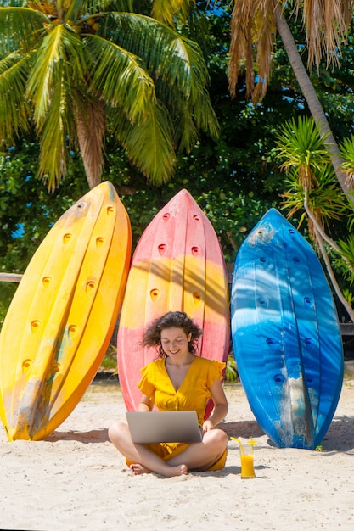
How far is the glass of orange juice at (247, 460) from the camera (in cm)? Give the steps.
Edges: (243, 447), (246, 479)
Actual span ≈ 18.5 cm
Span in pixels = √((246 − 243)² + (479 − 447)²) = 32 px
Focal length ≈ 760 px
Depth = focal length × actual span / span in pixels = 760 × 18.5 / 32 = 439.4 cm
